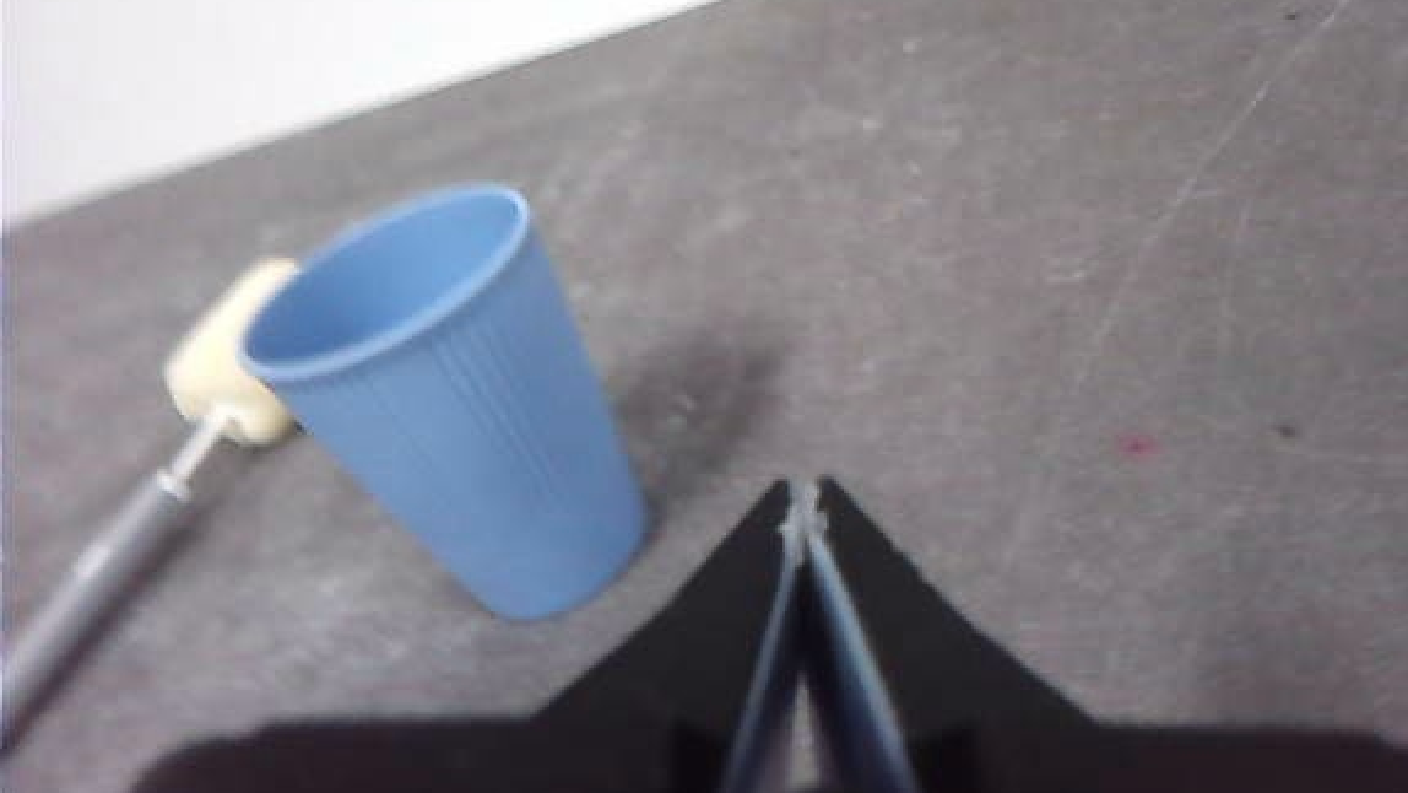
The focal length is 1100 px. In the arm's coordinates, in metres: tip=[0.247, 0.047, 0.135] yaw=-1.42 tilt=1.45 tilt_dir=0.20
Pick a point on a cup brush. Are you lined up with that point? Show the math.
Cup brush: pixel (145, 494)
Spot straight below the gripper: below the image
Offset right in the image ~ -0.293 m
Offset up in the image ~ 0.227 m
Image right, in the arm's axes = (cos(yaw), sin(yaw)) = (cos(-1.42), sin(-1.42)) = (0.150, -0.989)
Image up, in the arm's axes = (-sin(yaw), cos(yaw)) = (0.989, 0.150)
Move = offset right * image right + offset up * image up = -0.293 * (0.150, -0.989) + 0.227 * (0.989, 0.150) = (0.181, 0.324) m
Target = tip + move = (0.247, 0.047) + (0.181, 0.324) = (0.428, 0.371) m
Distance to move = sqrt(0.181**2 + 0.324**2) = 0.371 m
Lined up (within 0.02 m)? 0.371 >= 0.02, so no
